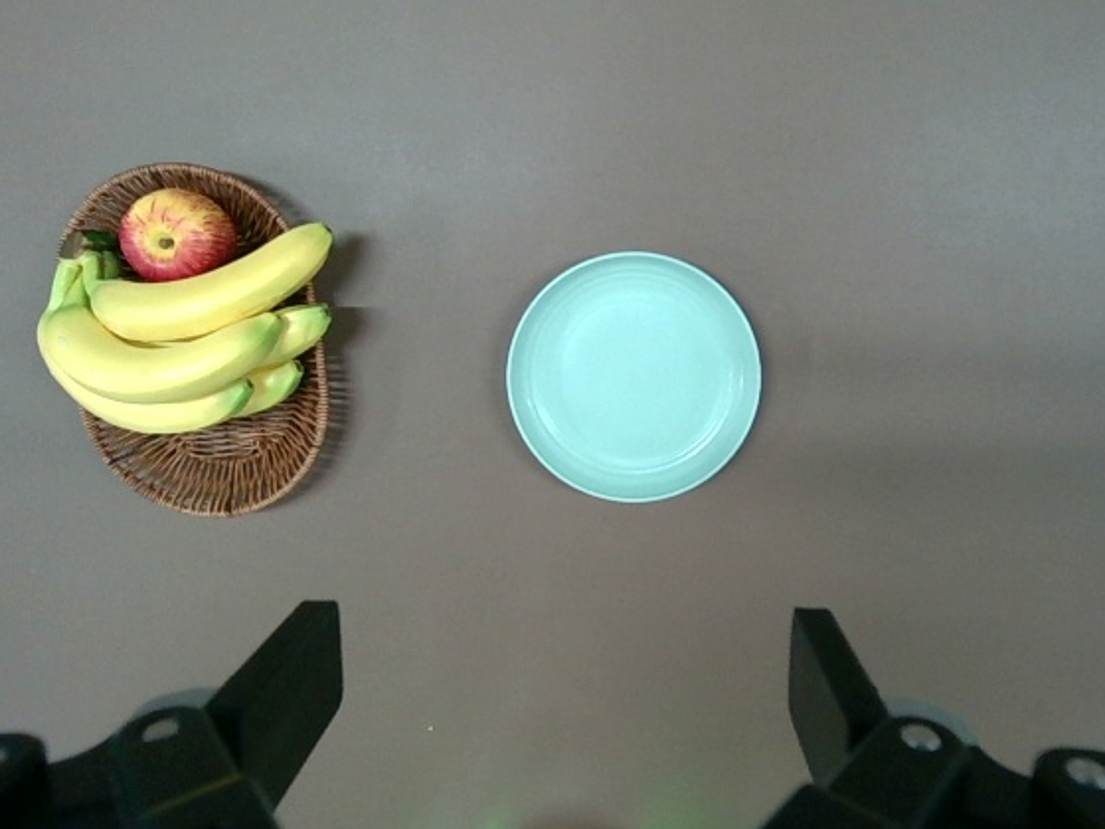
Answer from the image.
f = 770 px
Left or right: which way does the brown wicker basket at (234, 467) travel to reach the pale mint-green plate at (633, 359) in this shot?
right
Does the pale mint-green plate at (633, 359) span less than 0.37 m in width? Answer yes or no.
yes
